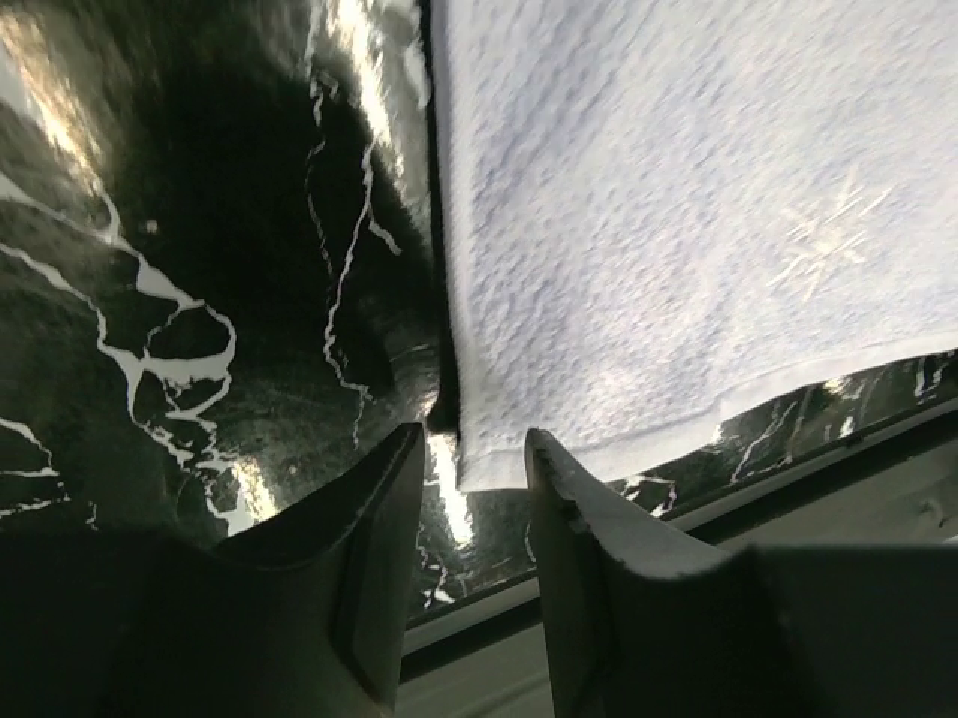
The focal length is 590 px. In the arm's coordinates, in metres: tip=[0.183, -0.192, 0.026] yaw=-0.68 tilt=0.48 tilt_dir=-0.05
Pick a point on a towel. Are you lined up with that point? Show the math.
Towel: pixel (699, 195)
Where the gripper would land: (455, 409)
Gap right in the picture ≈ 0.070 m
Gap up in the picture ≈ 0.052 m
Picture right, in the arm's axes = (cos(yaw), sin(yaw)) = (cos(-0.68), sin(-0.68)) = (0.778, -0.629)
Picture up, in the arm's axes = (-sin(yaw), cos(yaw)) = (0.629, 0.778)
Move = gap right × picture right + gap up × picture up = 0.070 × (0.778, -0.629) + 0.052 × (0.629, 0.778) = (0.087, -0.004) m
Target = tip + move = (0.183, -0.192) + (0.087, -0.004) = (0.270, -0.196) m
Distance to move = √(0.087² + (-0.004)²) = 0.087 m
Lined up (within 0.02 m)? 0.087 ≥ 0.02, so no
